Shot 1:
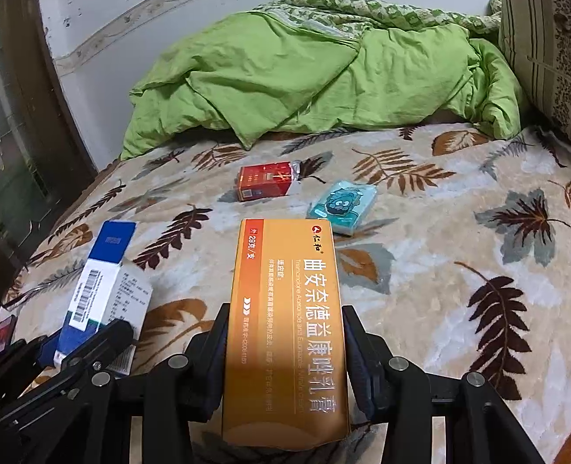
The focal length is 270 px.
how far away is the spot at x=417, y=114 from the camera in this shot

48.1cm

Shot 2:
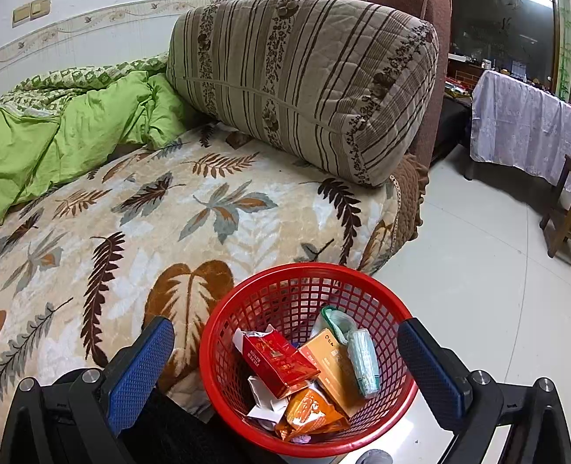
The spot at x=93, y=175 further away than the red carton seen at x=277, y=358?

Yes

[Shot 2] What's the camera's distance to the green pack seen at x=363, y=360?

24.6cm

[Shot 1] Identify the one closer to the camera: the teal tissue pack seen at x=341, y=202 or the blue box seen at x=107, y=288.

The blue box

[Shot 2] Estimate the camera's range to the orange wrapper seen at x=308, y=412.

24.1cm

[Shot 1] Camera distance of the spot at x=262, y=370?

8.5cm

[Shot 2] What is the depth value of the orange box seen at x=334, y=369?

27.2cm

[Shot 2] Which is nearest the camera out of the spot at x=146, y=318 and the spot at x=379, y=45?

The spot at x=146, y=318

